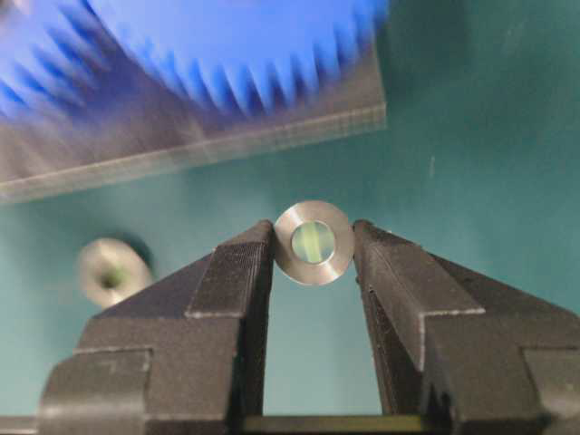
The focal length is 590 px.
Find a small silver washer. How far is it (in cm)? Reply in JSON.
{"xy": [306, 274], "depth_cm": 16.2}
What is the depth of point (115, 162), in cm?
18.9
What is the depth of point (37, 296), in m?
0.219
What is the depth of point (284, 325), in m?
0.222
